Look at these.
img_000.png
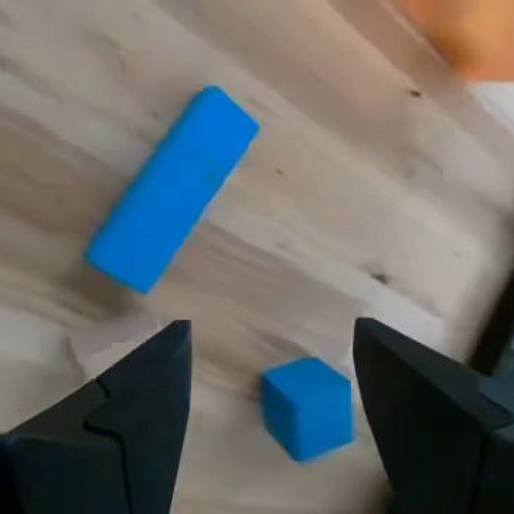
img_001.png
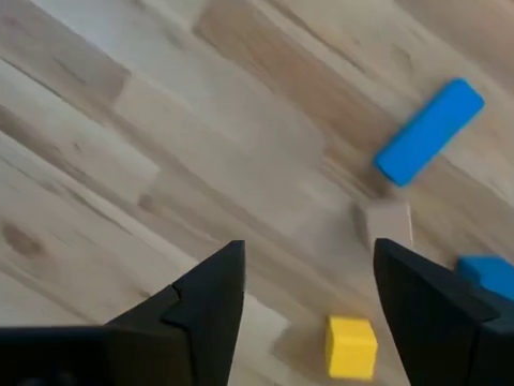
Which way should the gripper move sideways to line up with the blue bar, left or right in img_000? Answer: left
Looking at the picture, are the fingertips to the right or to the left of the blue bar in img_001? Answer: left
